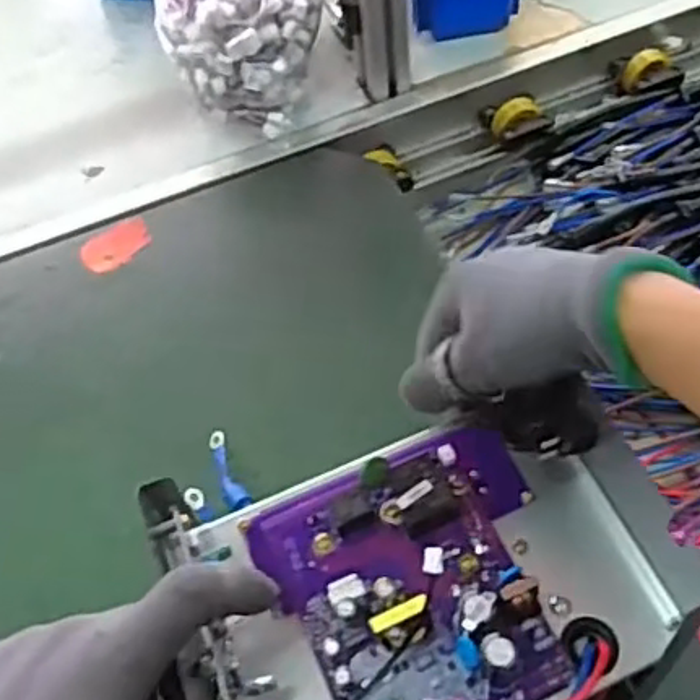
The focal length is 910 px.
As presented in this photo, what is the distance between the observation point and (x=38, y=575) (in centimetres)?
62.3

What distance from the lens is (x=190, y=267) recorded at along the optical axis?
74.0cm

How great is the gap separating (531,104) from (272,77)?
0.811ft

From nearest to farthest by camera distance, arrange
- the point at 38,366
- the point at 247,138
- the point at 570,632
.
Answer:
the point at 570,632
the point at 38,366
the point at 247,138

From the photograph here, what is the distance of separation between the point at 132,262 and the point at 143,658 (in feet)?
1.495

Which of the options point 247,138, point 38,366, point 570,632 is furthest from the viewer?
point 247,138

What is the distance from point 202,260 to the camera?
74.3 centimetres

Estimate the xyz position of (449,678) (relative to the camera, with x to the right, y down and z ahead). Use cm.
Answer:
(4.3, 14.1, 39.4)

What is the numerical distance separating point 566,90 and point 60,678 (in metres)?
0.718

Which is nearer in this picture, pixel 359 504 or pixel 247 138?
pixel 359 504

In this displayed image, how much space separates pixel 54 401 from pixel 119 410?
48mm

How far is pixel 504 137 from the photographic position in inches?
32.73

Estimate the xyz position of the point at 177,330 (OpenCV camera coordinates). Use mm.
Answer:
(-134, -16, 717)

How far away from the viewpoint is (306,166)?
78.8cm

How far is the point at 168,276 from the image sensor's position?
2.412ft

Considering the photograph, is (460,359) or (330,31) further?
(330,31)

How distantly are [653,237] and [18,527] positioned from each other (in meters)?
0.539

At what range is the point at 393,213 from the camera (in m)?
0.756

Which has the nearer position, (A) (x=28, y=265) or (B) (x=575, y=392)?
(B) (x=575, y=392)

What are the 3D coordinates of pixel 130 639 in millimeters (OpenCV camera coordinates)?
(-78, 104, 334)

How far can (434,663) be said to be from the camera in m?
0.397

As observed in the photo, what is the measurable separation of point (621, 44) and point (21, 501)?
0.672m

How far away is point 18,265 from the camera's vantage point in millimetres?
746
